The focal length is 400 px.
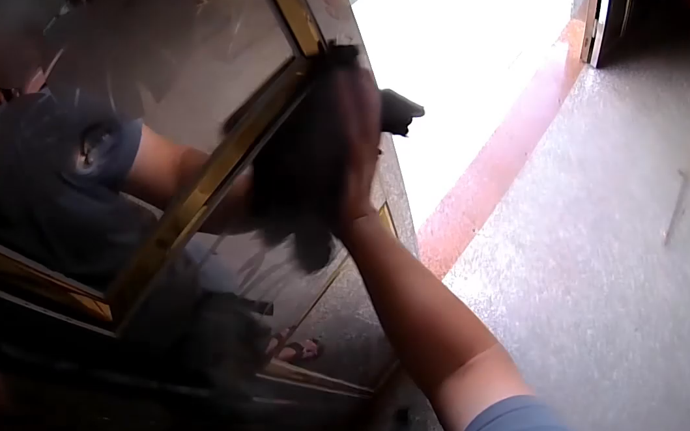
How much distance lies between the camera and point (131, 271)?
0.291m

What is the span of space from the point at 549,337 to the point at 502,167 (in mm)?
675

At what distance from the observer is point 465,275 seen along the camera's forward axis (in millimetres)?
1449

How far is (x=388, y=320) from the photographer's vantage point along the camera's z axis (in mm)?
423

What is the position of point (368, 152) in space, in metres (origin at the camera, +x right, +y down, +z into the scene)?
(0.025, -0.065, 0.412)

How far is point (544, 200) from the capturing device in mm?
1416

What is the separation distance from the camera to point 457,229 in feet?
4.973

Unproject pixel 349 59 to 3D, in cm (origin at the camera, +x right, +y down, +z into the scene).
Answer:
(0.8, -15.2, 37.3)

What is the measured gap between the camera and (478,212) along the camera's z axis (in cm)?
150.8

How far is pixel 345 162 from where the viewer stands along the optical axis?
386 millimetres

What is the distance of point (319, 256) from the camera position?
1.344 feet

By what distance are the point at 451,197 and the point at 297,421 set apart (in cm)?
100.7

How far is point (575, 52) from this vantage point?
162.0cm

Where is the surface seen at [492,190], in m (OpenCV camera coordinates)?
(0.581, -0.109, 1.512)
